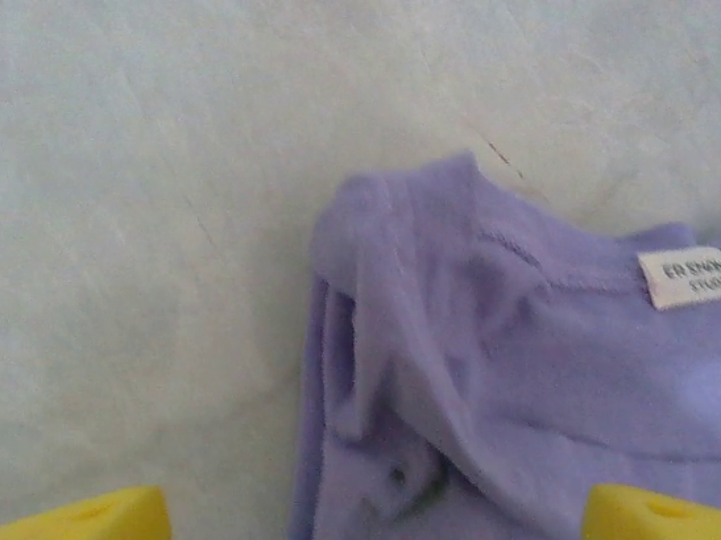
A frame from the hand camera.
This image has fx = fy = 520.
### If the white label at pixel (697, 277) were slid straight up to the top edge of the photo, would it still be in the right half?
yes

### A hand reaching in from which edge of the photo is more likely to knock the white label at pixel (697, 277), right or left?
right

